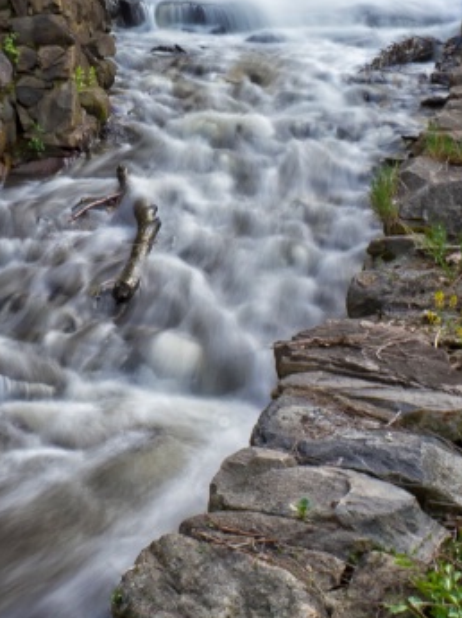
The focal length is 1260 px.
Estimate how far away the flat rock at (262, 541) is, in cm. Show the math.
Edges: (184, 520), (364, 549)
Actual span ≈ 33.0 cm
Apparent span = sqrt((364 - 184)^2 + (549 - 520)^2) = 182 px
Depth = focal length * actual span / apparent span = 1260 * 33.0 / 182 = 228.5 cm
